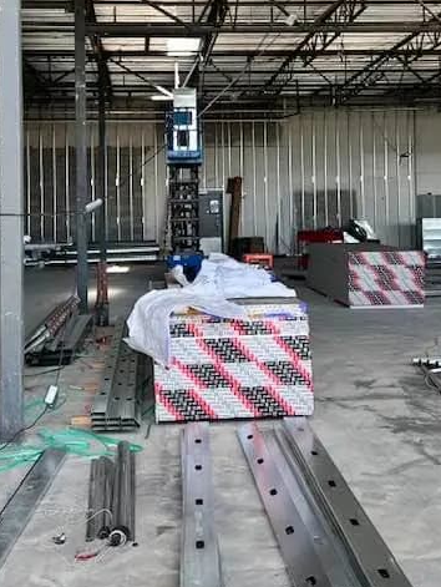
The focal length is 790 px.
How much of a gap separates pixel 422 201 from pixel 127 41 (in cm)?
1599

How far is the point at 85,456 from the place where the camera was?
7.05 m

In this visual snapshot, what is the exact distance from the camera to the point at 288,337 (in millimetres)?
7876

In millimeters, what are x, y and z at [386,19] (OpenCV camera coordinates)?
(4591, -7520, 20951)

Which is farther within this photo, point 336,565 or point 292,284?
point 292,284

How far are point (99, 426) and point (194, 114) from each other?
28.6 feet

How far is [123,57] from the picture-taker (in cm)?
2364

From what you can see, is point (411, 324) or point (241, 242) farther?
point (241, 242)

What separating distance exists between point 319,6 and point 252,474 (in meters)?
15.8

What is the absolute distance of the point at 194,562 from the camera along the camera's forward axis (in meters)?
4.71

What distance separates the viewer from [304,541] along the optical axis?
5.10 meters

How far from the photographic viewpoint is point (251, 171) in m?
32.7

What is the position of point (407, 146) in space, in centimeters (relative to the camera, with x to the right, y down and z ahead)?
(807, -631, 3346)

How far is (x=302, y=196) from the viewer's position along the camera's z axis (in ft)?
108

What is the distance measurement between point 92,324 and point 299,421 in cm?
697

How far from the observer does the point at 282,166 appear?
3287cm

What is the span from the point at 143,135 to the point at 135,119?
75cm

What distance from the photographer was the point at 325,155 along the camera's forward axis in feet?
109

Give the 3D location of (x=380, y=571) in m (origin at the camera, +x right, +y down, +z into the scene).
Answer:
(0.87, 1.49, 4.59)

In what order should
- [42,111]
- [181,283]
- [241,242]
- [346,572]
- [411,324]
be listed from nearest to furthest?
[346,572] → [181,283] → [411,324] → [241,242] → [42,111]

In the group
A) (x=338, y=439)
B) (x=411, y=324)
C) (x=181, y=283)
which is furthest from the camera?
(x=411, y=324)

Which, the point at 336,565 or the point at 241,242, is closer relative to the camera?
the point at 336,565

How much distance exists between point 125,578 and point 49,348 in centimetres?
706
